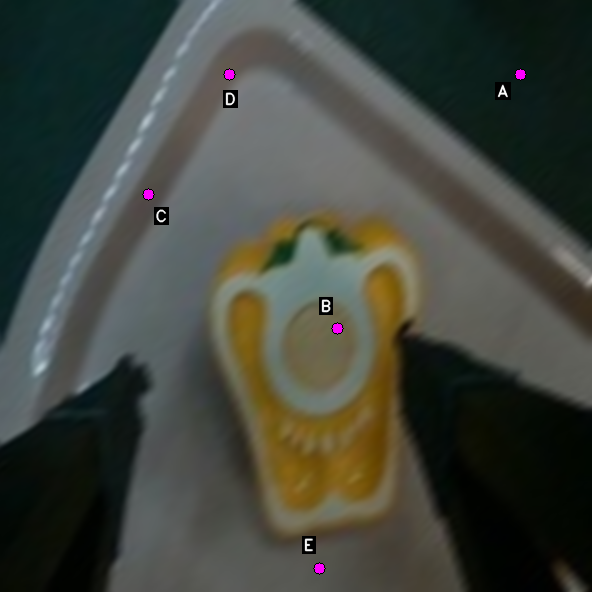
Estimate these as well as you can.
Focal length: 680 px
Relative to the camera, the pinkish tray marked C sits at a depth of 17 centimeters.
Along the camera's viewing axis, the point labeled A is 18 centimeters out.
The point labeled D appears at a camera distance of 17 centimeters.
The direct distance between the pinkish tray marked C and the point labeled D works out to 3 centimeters.
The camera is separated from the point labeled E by 19 centimeters.
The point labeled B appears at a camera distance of 16 centimeters.
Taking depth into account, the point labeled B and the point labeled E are 6 centimeters apart.
